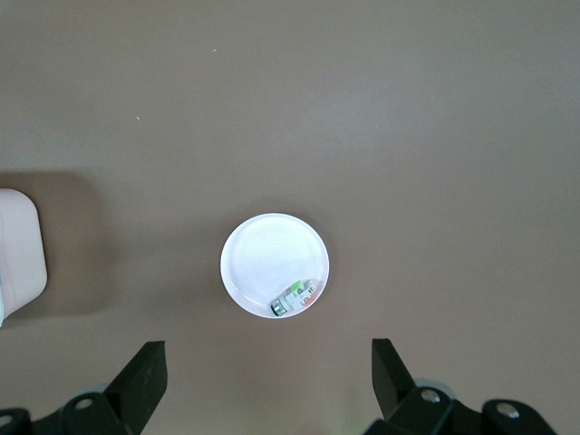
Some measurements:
Q1. Can I get the width of the plate in cm? Round it.
A1. About 18cm.

